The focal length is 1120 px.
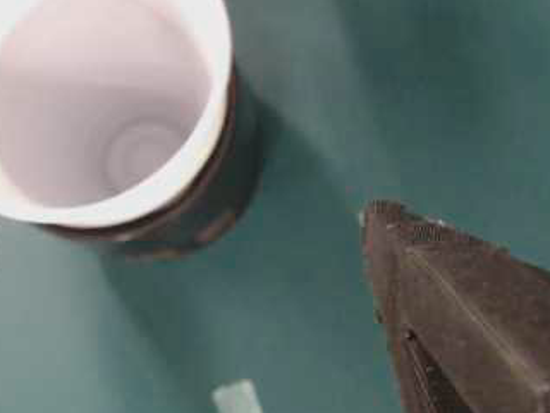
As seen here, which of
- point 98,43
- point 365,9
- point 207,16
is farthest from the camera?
point 365,9

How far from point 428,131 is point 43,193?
0.395 feet

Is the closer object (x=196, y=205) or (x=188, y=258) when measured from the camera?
(x=196, y=205)

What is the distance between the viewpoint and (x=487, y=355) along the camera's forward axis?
101 millimetres

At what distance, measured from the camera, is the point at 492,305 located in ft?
0.353

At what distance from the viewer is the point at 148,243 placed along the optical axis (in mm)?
323

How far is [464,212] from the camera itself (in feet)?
1.115

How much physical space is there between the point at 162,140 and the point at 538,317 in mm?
248

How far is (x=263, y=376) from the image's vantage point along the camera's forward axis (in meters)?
0.339

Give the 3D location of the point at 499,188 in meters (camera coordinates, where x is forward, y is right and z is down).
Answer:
(0.340, 0.067, -0.005)

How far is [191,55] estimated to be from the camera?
315 millimetres

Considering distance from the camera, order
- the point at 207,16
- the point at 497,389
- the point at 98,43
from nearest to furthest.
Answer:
the point at 497,389, the point at 207,16, the point at 98,43

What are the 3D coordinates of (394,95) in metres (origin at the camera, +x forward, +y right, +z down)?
(0.349, 0.037, -0.034)

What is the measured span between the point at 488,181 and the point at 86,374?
0.137m

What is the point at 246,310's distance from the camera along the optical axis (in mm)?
343

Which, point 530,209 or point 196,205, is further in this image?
point 530,209

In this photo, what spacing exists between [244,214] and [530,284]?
238 millimetres

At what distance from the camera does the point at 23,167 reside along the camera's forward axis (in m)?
0.299

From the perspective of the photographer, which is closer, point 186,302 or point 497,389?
point 497,389

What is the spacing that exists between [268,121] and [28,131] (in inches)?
3.12

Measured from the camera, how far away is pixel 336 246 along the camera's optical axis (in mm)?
343

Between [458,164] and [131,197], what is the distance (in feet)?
0.406

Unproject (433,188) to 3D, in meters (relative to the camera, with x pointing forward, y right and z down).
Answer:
(0.342, 0.048, -0.005)
